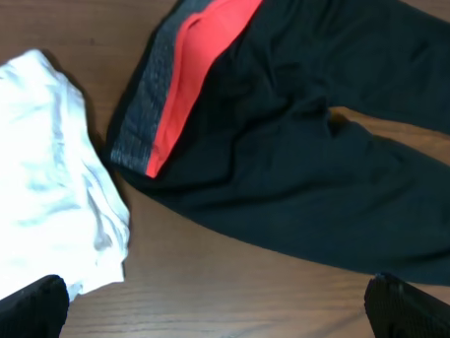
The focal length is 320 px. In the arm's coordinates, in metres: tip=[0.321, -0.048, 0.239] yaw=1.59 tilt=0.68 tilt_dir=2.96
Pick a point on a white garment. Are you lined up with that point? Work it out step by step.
White garment: at (15, 212)
Spot straight below the gripper: (179, 257)
Gap right in the image: about -0.136 m
Gap up in the image: about 0.037 m
Image right, in the arm's axes = (cos(yaw), sin(yaw)) = (cos(1.59), sin(1.59)) = (-0.019, 1.000)
Image up, in the arm's axes = (-sin(yaw), cos(yaw)) = (-1.000, -0.019)
Move = gap right * image right + gap up * image up = -0.136 * (-0.019, 1.000) + 0.037 * (-1.000, -0.019) = (-0.034, -0.137) m
Target = tip + move = (0.321, -0.048) + (-0.034, -0.137) = (0.287, -0.185) m
Length of the move = sqrt((-0.034)^2 + (-0.137)^2) = 0.141 m
Lined up (within 0.02 m)? 0.141 >= 0.02, so no
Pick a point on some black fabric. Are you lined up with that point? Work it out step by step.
Black fabric: at (280, 173)
Spot straight below the gripper: (179, 257)
Gap right in the image: about 0.110 m
Gap up in the image: about 0.092 m
Image right, in the arm's axes = (cos(yaw), sin(yaw)) = (cos(1.59), sin(1.59)) = (-0.019, 1.000)
Image up, in the arm's axes = (-sin(yaw), cos(yaw)) = (-1.000, -0.019)
Move = gap right * image right + gap up * image up = 0.110 * (-0.019, 1.000) + 0.092 * (-1.000, -0.019) = (-0.094, 0.108) m
Target = tip + move = (0.321, -0.048) + (-0.094, 0.108) = (0.227, 0.060) m
Length of the move = sqrt((-0.094)^2 + 0.108^2) = 0.143 m
Lined up (within 0.02 m)? 0.143 >= 0.02, so no
